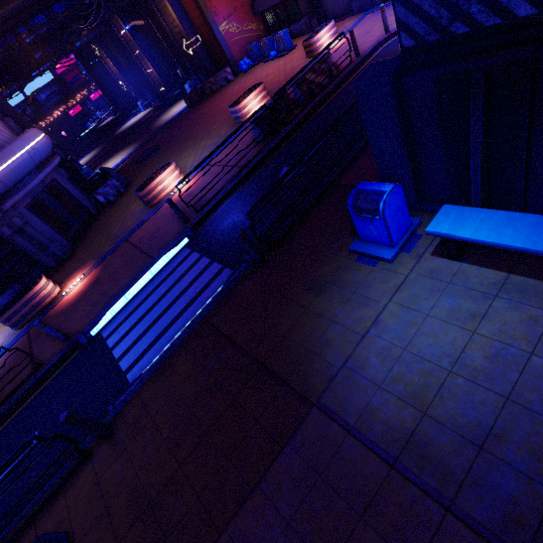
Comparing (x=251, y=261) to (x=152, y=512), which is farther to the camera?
(x=251, y=261)

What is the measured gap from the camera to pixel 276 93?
12702 mm

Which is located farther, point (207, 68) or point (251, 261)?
point (207, 68)

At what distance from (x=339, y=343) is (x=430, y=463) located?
7.12 feet

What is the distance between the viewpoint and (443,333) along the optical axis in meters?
4.64

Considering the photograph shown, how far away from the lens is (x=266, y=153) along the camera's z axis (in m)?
12.7

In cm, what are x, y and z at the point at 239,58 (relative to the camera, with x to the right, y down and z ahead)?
(-236, -1627, 2546)

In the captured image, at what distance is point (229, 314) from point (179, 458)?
303cm

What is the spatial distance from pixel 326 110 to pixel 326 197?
6338 millimetres

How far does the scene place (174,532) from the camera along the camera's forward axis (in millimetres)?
4654

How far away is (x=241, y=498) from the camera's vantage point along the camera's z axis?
4494 mm

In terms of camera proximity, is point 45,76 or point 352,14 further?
point 45,76

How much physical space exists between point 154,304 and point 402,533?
828 centimetres

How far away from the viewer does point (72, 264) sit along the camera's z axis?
49.7 feet

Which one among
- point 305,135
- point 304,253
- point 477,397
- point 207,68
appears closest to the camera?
point 477,397

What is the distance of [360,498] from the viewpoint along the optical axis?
3778mm

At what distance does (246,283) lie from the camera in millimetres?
7820

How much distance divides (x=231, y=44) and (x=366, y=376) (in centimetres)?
2765

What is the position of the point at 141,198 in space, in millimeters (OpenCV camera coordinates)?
(-5786, -3231, 14734)

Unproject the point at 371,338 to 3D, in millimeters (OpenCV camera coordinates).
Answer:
(1682, 1124, 5173)

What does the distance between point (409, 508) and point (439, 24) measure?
6296mm

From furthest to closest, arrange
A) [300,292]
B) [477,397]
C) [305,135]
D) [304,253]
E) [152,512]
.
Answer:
[305,135] > [304,253] > [300,292] > [152,512] > [477,397]

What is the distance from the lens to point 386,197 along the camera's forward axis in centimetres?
551
